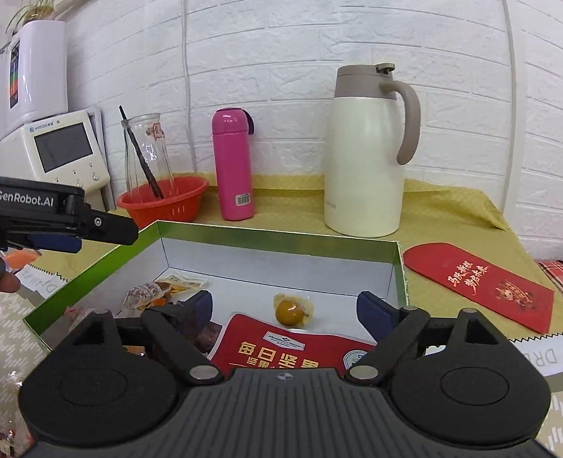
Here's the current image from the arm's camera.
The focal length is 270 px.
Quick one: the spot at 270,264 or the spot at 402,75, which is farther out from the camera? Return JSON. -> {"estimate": "spot at 402,75"}
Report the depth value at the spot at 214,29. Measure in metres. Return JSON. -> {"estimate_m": 0.428}
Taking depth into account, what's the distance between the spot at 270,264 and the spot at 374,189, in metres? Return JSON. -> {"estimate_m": 0.193}
